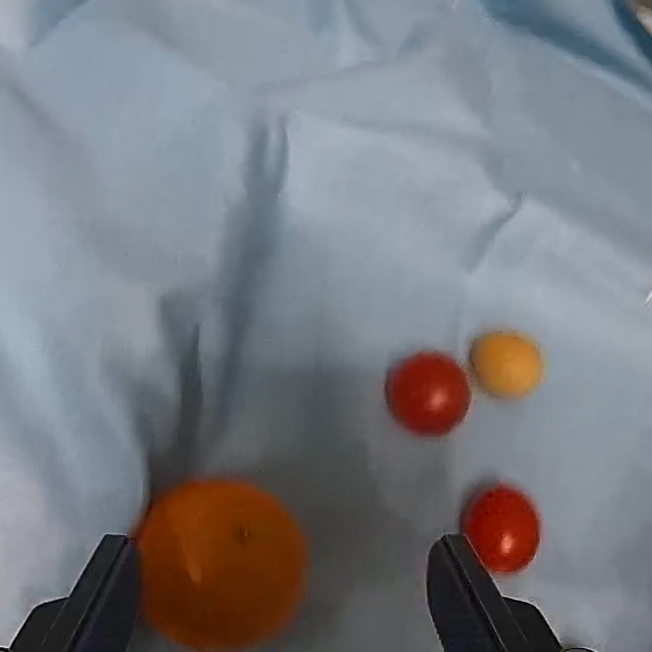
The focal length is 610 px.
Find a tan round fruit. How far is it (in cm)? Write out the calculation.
Location: (504, 363)
Edge pixels: (507, 331), (507, 398)
Apparent span = 398 - 331 = 67 px
True span ≈ 2.5 cm
Distance = focal length * true span / apparent span = 610 * 2.5 / 67 = 22.8 cm
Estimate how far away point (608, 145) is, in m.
0.339
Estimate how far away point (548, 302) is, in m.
0.244
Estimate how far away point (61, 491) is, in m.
0.157
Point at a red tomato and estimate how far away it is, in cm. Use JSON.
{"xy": [499, 526], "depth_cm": 18.0}
